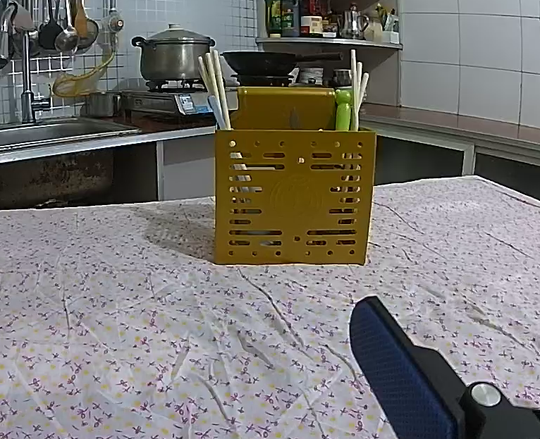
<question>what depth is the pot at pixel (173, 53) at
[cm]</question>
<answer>around 130.8 centimeters</answer>
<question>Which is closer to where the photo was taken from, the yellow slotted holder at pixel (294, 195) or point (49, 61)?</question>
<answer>the yellow slotted holder at pixel (294, 195)</answer>
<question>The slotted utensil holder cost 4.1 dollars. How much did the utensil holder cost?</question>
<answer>4.1 dollars</answer>
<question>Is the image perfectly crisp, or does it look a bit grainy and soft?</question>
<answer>It looks a bit grainy and soft.</answer>
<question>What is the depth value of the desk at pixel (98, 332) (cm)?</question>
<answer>around 29.2 centimeters</answer>
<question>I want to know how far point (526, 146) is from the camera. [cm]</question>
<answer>around 126.0 centimeters</answer>
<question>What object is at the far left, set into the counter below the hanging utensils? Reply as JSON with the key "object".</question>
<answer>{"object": "sink"}</answer>
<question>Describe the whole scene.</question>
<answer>This is a kitchen with a table in front, covered by a pale cloth with a small floral print, and a yellow slotted holder with sticks in it standing on top. Behind it are counters with a sink, cookware and a shelf of bottles against tiled walls. Part of a dark gripper reaches in from the lower right.</answer>
